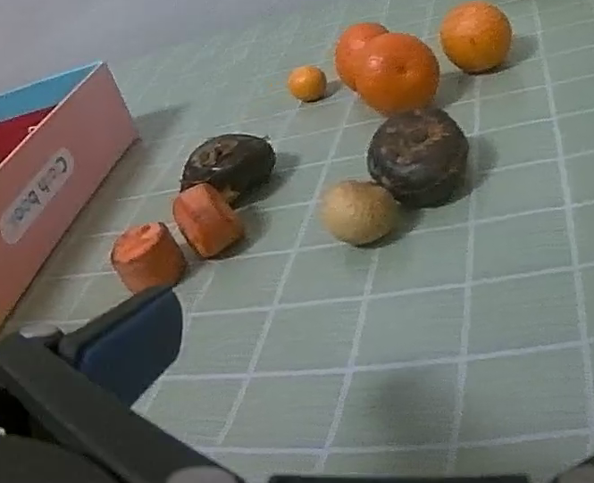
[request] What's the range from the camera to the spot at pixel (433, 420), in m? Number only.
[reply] 0.179
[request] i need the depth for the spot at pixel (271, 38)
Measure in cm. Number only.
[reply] 51.7
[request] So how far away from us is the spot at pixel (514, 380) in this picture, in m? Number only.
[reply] 0.178
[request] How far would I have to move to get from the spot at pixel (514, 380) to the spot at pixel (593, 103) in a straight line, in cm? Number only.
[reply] 15.7
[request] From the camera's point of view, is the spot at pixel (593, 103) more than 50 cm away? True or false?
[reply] False
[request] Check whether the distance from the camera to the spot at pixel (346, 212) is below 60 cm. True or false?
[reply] True
